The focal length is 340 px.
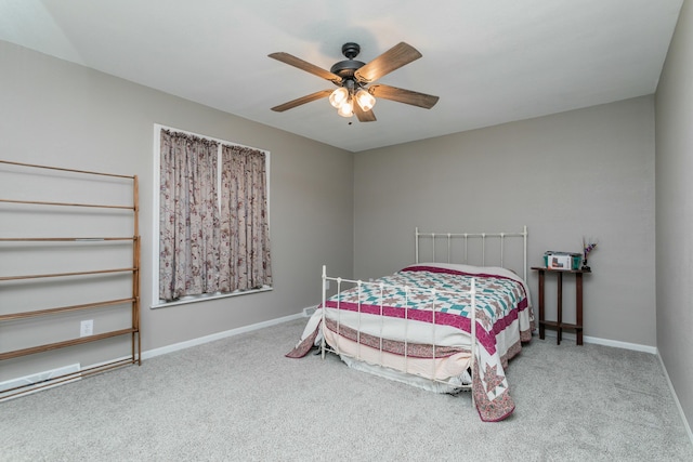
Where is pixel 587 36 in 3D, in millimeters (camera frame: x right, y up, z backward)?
(1671, 1351, -2334)

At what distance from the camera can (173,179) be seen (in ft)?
10.8

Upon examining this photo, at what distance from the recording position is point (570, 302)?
3.68 metres

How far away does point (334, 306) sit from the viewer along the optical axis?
305 centimetres

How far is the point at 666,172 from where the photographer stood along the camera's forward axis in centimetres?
268

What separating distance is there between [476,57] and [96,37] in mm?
2796

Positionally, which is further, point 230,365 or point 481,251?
point 481,251

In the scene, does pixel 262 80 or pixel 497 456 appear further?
pixel 262 80

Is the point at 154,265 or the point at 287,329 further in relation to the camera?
the point at 287,329

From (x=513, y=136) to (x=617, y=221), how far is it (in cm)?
143

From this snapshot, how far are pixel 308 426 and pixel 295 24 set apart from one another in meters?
2.56

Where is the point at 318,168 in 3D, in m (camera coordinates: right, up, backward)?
(-0.41, 0.92, -4.96)

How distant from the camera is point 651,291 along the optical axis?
3293 mm

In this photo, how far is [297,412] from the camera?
85.9 inches

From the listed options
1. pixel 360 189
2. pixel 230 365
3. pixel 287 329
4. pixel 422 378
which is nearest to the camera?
pixel 422 378

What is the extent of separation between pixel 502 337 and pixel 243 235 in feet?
9.24

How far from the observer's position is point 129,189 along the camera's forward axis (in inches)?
120

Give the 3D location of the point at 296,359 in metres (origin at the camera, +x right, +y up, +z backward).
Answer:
(-0.46, -1.18, -3.07)

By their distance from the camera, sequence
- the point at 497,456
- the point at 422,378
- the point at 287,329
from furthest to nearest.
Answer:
the point at 287,329
the point at 422,378
the point at 497,456

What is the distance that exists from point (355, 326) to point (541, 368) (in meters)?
1.63

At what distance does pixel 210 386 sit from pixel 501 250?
11.4 ft

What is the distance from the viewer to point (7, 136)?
244cm

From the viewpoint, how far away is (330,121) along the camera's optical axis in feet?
13.5
